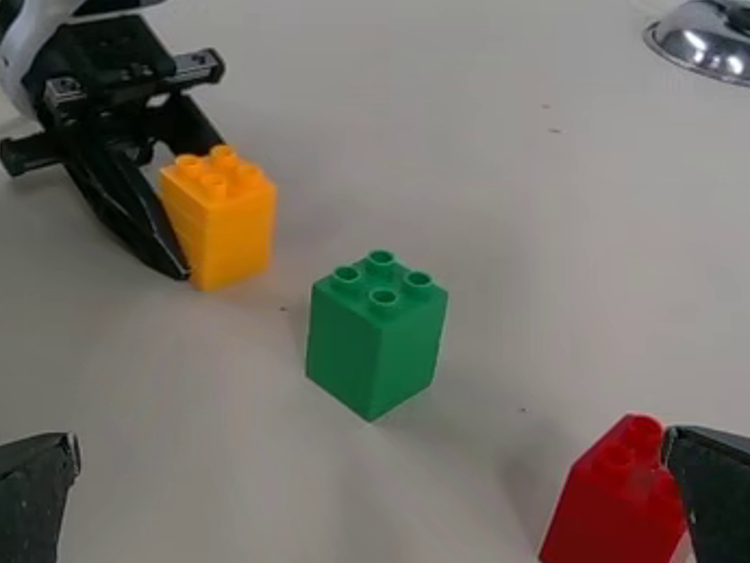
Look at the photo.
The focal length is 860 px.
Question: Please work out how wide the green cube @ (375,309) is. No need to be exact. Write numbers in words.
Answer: four centimetres

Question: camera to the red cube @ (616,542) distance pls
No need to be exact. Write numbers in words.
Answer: twenty-one centimetres

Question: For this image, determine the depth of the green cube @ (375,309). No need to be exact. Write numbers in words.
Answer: twenty-five centimetres

